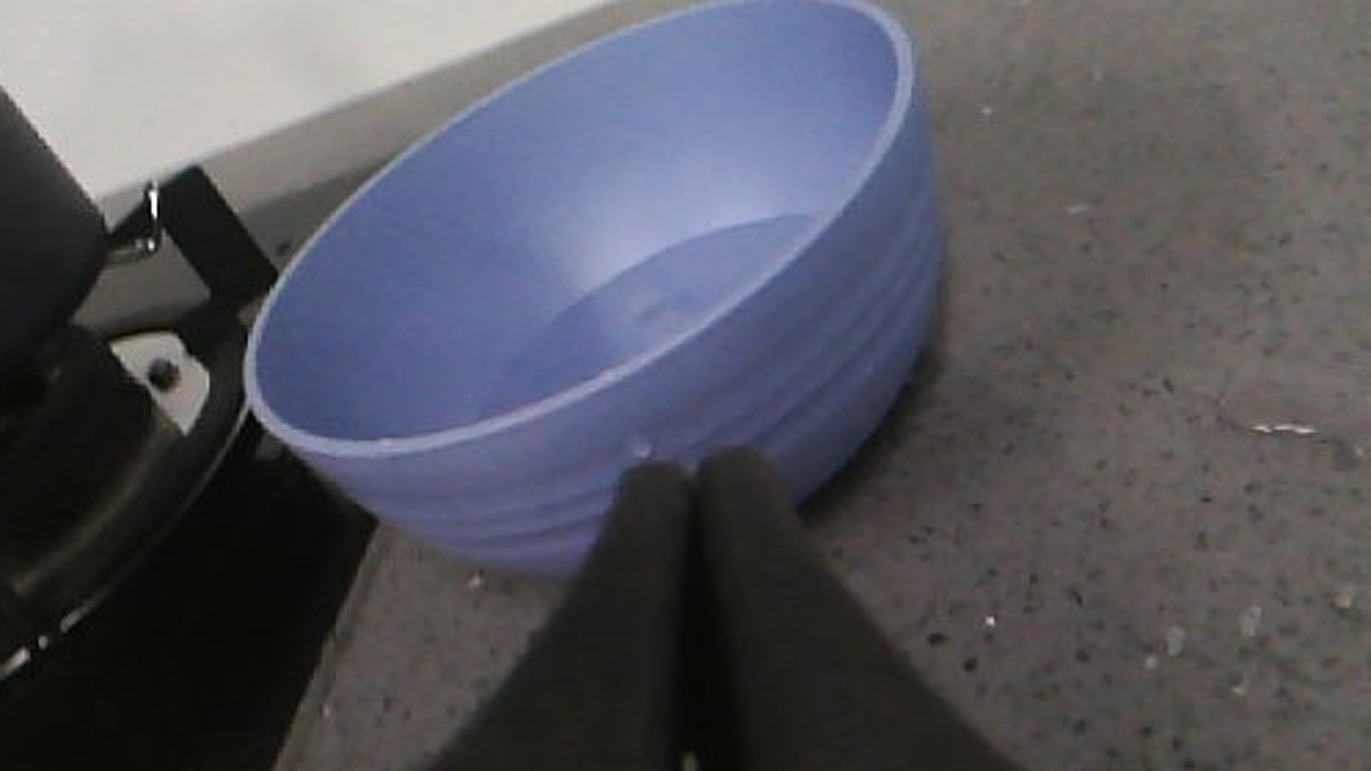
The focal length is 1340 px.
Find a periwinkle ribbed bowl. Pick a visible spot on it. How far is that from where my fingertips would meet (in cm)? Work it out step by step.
Where the fingertips would meet: at (706, 555), depth ≈ 11.7 cm
Periwinkle ribbed bowl: at (662, 251), depth ≈ 35.0 cm
Ahead = object depth − fingertip depth = 35.0 − 11.7 = 23.3 cm
Right of the fingertips ≈ -1.0 cm
Down from the fingertips ≈ -1.5 cm
Straight-line distance = √(ahead² + right² + down²) = √(23.3² + (-1.0)² + (-1.5)²) = 23.4 cm
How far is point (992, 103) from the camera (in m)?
0.376
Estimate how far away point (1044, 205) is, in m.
0.323
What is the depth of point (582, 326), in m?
0.341
